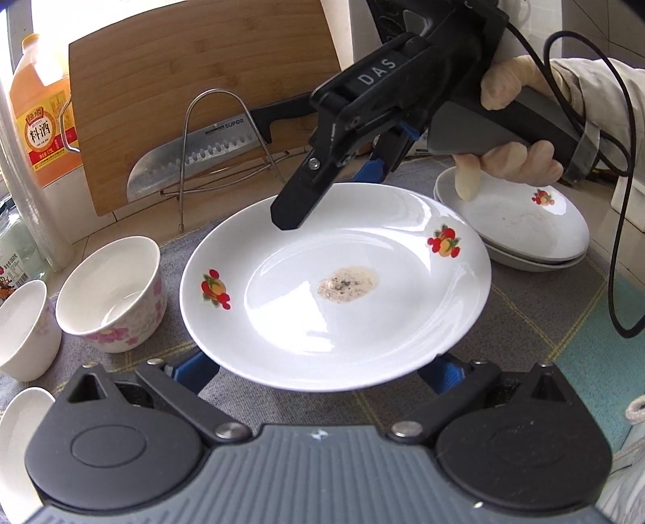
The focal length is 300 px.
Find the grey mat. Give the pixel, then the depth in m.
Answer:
(524, 331), 0.190 m

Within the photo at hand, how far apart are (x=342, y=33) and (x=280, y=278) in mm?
457

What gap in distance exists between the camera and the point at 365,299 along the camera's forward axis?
170 millimetres

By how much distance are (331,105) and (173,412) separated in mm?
114

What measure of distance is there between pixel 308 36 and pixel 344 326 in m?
0.375

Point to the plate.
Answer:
[335,282]

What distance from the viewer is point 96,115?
0.243 m

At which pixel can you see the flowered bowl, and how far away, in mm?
[113, 290], 232 mm

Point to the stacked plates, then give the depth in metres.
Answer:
(524, 226), 0.282 metres

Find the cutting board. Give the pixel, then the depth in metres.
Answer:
(194, 81), 0.280 metres

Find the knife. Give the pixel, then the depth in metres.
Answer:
(194, 157), 0.302 metres

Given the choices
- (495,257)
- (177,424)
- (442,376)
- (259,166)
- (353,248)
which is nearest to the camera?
(177,424)

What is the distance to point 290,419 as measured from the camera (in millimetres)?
165

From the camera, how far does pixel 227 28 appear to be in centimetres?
27.1

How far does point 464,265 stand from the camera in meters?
0.147

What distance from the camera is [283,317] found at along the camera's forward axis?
6.49 inches

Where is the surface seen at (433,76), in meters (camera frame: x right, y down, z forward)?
(0.057, -0.097, 0.120)

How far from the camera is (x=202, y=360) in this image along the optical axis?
0.372 ft

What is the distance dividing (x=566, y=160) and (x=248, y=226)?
21.6cm

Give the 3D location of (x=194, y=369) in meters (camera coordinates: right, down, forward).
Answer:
(-0.049, 0.039, 0.106)

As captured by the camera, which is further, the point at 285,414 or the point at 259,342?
the point at 285,414

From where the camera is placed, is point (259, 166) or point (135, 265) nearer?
point (135, 265)

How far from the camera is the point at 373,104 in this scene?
0.350ft
